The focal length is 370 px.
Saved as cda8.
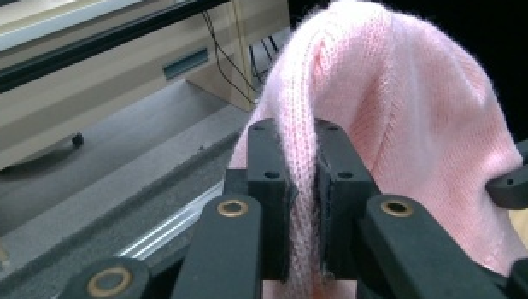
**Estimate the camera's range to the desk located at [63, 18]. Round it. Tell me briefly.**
Roughly 1.1 m.

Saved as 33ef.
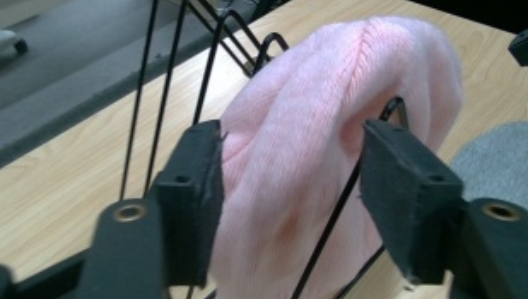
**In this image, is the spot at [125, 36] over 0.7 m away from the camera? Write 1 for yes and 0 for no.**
1

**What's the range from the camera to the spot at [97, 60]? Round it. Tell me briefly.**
I'd say 1.5 m.

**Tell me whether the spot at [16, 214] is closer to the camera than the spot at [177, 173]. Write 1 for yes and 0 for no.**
0

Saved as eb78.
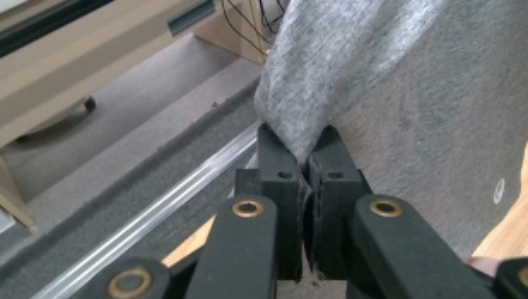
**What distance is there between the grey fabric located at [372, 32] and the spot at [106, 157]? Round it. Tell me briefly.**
It's about 1.5 m.

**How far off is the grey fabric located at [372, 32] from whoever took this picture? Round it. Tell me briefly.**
0.1 m, roughly.

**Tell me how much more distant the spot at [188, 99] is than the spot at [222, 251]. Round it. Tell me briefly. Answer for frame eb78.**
Depth difference is 1.6 m.

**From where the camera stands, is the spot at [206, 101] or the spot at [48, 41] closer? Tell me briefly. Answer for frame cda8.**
The spot at [48, 41].

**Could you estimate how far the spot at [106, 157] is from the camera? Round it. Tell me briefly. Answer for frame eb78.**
1.5 m or so.

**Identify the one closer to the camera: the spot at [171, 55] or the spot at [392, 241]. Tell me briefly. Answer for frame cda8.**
Should be the spot at [392, 241].

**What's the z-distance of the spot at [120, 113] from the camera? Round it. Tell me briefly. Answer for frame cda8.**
1.9 m or so.

